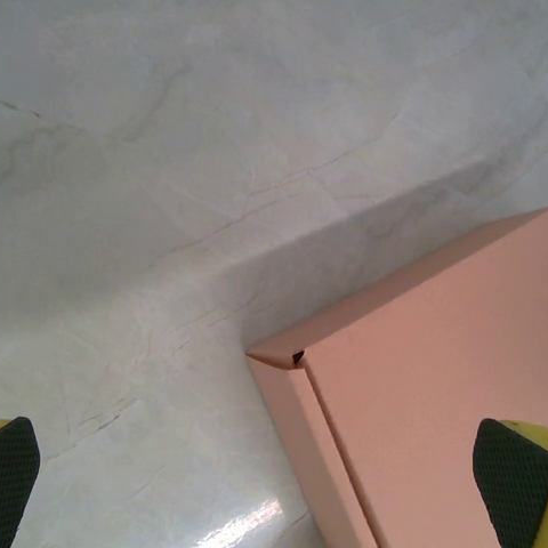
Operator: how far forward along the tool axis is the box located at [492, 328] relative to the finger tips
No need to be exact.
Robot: 0.08 meters in the pointing direction.
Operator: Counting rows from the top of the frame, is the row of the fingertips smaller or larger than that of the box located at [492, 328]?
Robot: The row number is larger for the fingertips.
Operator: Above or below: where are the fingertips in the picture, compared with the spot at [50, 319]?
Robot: The fingertips appear below the spot at [50, 319] in the picture.
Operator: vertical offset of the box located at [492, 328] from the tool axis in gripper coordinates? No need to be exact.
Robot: It's 0.02 meters down.
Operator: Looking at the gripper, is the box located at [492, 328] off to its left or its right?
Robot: Right.
